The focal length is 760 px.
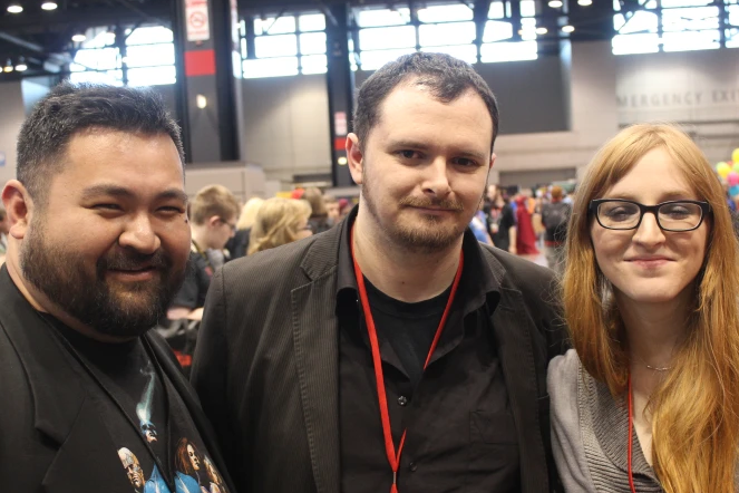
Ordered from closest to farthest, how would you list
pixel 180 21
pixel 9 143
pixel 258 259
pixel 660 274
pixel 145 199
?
pixel 145 199 < pixel 660 274 < pixel 258 259 < pixel 180 21 < pixel 9 143

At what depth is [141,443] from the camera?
1347 millimetres

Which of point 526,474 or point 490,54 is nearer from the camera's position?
point 526,474

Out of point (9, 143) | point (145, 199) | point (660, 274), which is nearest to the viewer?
point (145, 199)

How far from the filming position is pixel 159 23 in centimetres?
2147

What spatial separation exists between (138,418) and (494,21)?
2401 cm

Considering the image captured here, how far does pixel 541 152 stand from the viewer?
23.8 meters

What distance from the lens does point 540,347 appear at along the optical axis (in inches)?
81.2

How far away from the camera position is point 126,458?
1.30m

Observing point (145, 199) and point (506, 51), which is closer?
point (145, 199)

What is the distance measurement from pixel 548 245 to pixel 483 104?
29.6 feet

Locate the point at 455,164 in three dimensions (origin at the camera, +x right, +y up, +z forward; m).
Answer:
(0.21, 0.20, 1.88)

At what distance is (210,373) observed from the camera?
2.02 metres

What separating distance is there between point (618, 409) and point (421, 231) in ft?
2.04

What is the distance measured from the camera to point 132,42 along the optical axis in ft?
81.6

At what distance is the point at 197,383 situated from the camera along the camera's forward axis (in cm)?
205

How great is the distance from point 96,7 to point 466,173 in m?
21.5

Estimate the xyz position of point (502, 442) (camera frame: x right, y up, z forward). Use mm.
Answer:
(329, -486, 1879)

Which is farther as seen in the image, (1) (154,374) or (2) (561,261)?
(2) (561,261)

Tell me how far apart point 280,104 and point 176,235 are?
24.2 m

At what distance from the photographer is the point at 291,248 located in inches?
83.6

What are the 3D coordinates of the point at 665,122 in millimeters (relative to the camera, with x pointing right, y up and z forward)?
(711, 298, 1835)

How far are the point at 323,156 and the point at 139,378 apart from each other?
79.4ft
